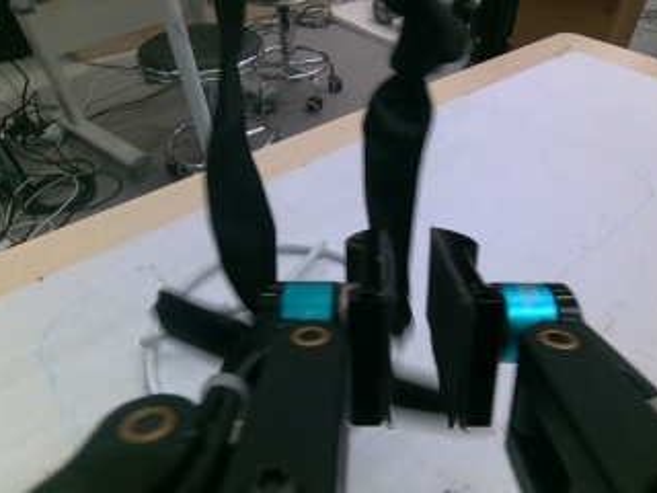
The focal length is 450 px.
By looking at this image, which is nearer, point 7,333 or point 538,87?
point 7,333

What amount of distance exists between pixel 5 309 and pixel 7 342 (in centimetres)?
2.6

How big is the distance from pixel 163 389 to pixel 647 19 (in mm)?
3138

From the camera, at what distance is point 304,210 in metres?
0.327

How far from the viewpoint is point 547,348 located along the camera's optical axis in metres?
0.063

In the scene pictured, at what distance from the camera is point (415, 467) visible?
0.196 metres

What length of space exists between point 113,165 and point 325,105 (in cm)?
78.5

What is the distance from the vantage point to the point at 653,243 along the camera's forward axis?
11.25 inches

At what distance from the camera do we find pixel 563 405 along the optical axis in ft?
0.171

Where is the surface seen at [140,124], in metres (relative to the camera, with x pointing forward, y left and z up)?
(1.704, 0.691, 0.452)

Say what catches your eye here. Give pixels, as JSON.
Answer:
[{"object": "limp black fabric strap", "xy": [395, 134]}]

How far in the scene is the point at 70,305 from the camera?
0.902ft

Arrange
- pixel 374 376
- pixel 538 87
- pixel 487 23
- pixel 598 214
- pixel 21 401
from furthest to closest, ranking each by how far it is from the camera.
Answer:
pixel 487 23 → pixel 538 87 → pixel 598 214 → pixel 21 401 → pixel 374 376

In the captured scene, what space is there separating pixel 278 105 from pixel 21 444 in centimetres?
167.1

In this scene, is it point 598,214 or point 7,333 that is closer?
point 7,333

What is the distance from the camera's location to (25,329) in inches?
10.39

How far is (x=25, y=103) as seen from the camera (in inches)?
68.91

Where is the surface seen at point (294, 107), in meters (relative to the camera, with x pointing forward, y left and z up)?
(1.737, 0.127, 0.535)
